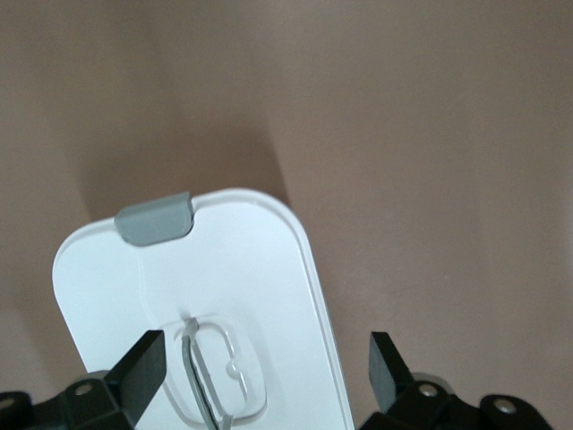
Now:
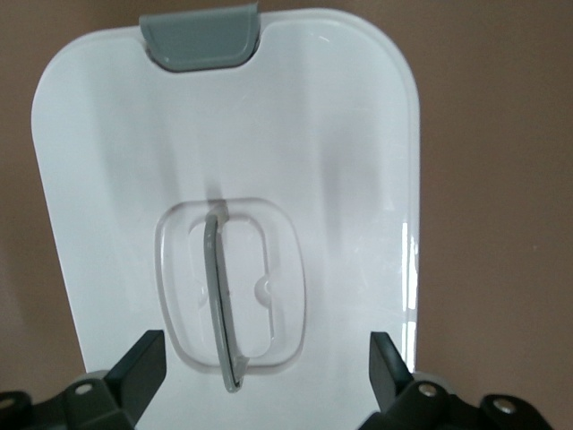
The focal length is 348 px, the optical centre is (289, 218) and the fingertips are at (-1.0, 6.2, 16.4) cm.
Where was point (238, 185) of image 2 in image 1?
[200, 307]
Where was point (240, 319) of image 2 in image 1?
[220, 390]
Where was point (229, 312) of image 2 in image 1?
[212, 387]
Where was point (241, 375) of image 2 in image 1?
[228, 427]
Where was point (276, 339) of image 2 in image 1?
[249, 399]
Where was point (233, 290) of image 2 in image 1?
[211, 373]
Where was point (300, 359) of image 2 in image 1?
[268, 410]
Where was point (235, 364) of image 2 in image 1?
[221, 420]
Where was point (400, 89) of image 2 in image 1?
[291, 233]
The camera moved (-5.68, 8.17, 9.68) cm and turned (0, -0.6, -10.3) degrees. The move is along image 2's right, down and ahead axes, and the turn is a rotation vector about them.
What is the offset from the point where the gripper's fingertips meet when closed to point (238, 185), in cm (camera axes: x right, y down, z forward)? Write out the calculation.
Match in image 1: (200, 307)
Lens distortion: small
Without the rotation = (200, 307) rotated by (0, 0.6, 10.3) degrees = (189, 290)
Parallax in y = 290 - 185 = 105 px
Pixels from centre = 290 - 218 = 72 px
Depth = (focal length × move down - pixels from centre × move ahead) / parallax = (348 × 8.17 - 72 × 9.68) / 105 = (2843.16 - 696.96) / 105 = 2146.2 / 105 = 20.4 cm
Right of the camera = (x - centre x) × depth / focal length = (238 - 289) × 20.4 / 348 = -3.0 cm
Down from the camera = (y - centre y) × depth / focal length = (185 - 218) × 20.4 / 348 = -1.9 cm
Offset = (right, down, depth) - fingertips = (-3.0, -1.9, 20.4) - (-1.0, 6.2, 16.4) = (-2.0, -8.1, 4.0) cm
If I closed now, would that point be between the fingertips? no
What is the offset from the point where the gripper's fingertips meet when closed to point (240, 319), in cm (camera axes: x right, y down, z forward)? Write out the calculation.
Match in image 1: (220, 390)
Lens distortion: small
Without the rotation = (220, 390) rotated by (0, 0.6, 10.3) degrees = (194, 375)
Parallax in y = 375 - 319 = 56 px
Pixels from centre = 375 - 218 = 157 px
Depth = (focal length × move down - pixels from centre × move ahead) / parallax = (348 × 8.17 - 157 × 9.68) / 56 = (2843.16 - 1519.76) / 56 = 1323.4 / 56 = 23.6 cm
Right of the camera = (x - centre x) × depth / focal length = (240 - 289) × 23.6 / 348 = -3.3 cm
Down from the camera = (y - centre y) × depth / focal length = (319 - 218) × 23.6 / 348 = 6.8 cm
Offset = (right, down, depth) - fingertips = (-3.3, 6.8, 23.6) - (-1.0, 6.2, 16.4) = (-2.3, 0.6, 7.2) cm
If I closed now, would that point be between the fingertips? no
